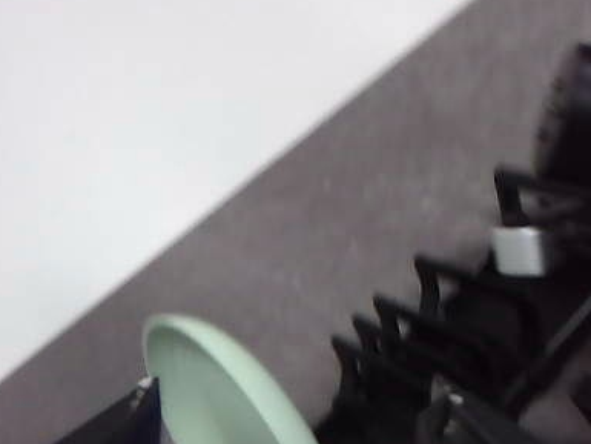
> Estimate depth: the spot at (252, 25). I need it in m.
approx. 0.865m
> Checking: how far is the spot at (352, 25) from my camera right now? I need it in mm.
approx. 951mm
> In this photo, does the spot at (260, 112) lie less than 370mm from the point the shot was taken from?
no
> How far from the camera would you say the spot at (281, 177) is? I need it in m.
approx. 0.868m
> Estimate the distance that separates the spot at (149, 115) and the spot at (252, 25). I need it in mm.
approx. 172mm
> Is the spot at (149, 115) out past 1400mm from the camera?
no
